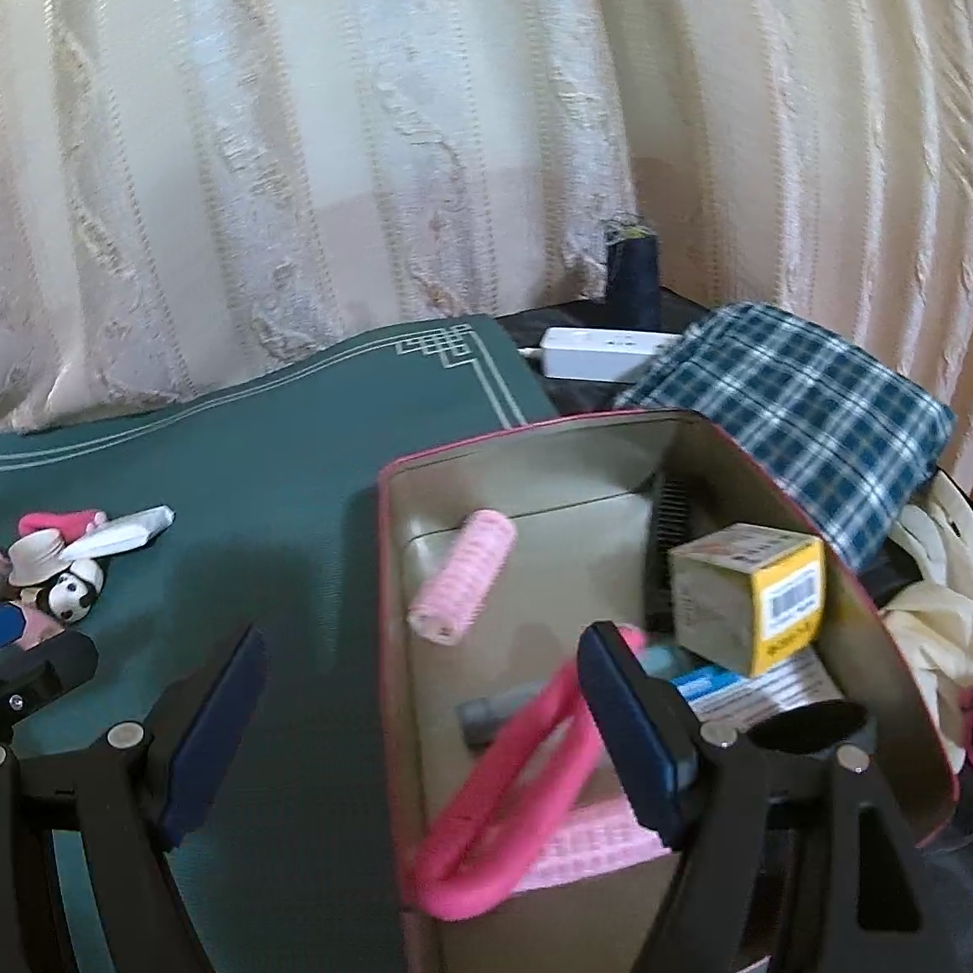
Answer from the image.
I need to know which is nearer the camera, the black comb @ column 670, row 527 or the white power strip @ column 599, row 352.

The black comb.

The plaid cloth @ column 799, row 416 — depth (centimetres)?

23.1 cm.

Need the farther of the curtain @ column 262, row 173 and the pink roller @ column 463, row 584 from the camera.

The curtain.

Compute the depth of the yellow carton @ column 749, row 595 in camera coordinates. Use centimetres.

15.3 cm.

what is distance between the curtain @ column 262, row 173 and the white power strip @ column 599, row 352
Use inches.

12.6 in.

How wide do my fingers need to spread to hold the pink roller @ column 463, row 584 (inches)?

1.1 in.

